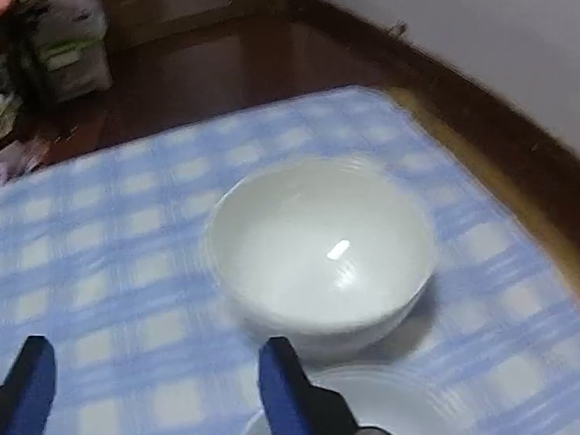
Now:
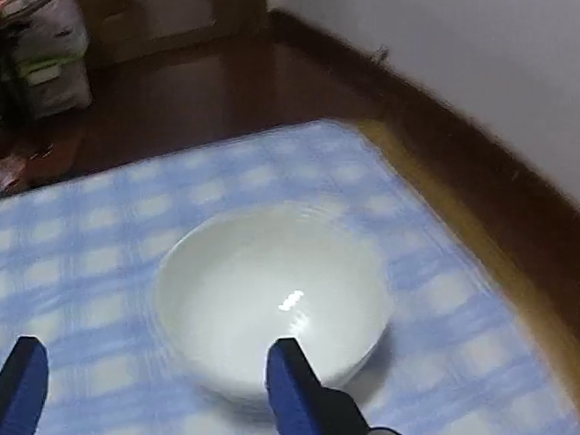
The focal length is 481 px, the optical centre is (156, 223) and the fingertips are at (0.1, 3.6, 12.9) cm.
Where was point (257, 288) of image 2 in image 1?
[305, 238]
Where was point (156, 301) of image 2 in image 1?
[205, 255]
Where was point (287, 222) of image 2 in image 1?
[330, 175]
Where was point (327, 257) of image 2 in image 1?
[371, 208]
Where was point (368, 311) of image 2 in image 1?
[414, 259]
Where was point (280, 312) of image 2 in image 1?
[329, 261]
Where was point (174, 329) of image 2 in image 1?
[228, 278]
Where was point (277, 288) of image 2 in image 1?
[325, 238]
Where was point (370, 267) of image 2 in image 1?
[413, 218]
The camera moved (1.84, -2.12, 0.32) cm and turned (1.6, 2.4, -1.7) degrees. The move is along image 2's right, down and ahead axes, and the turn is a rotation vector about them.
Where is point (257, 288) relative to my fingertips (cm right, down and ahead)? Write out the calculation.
Match in image 1: (305, 238)
Lens distortion: small
Corrected for the turn = (305, 238) rotated by (-1.6, -2.4, 1.7) degrees = (283, 255)
Disparity in y = 255 - 288 = -33 px
Pixels from centre = 255 - 223 = 32 px
Depth = (focal length * move down - pixels from centre * move ahead) / disparity = (481 * (-2.12) - 32 * 0.32) / (-33) = (-1019.72 - 10.24) / (-33) = -1029.96 / (-33) = 31.2 cm
Right of the camera: about 6.7 cm
Down from the camera: about 4.3 cm
From the fingertips = (right, down, depth) - fingertips = (6.7, 4.3, 31.2) - (0.1, 3.6, 12.9) = (6.6, 0.7, 18.3) cm
Between the fingers? no
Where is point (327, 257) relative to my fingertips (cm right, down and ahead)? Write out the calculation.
Match in image 1: (371, 208)
Lens distortion: too large to triangulate
Estimated depth: about 29.0 cm
Right of the camera: about 10.8 cm
Down from the camera: about 2.1 cm
From the fingertips = (right, down, depth) - fingertips = (10.8, 2.1, 29.0) - (0.1, 3.6, 12.9) = (10.7, -1.5, 16.1) cm
Between the fingers? no
